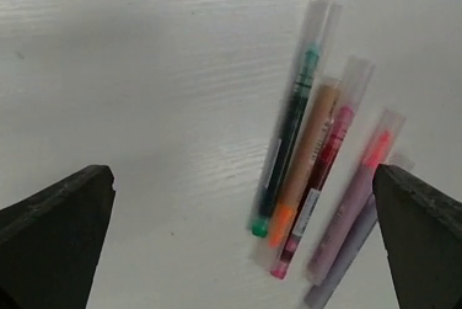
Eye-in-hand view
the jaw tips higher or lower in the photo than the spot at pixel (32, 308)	Higher
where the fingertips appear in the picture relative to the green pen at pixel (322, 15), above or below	Below
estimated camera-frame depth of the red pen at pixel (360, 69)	294 mm
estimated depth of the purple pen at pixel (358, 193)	304 mm
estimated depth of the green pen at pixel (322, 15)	279 mm
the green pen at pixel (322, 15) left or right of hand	Right
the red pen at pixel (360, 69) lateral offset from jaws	Right by 67 mm
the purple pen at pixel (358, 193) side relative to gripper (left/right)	Right
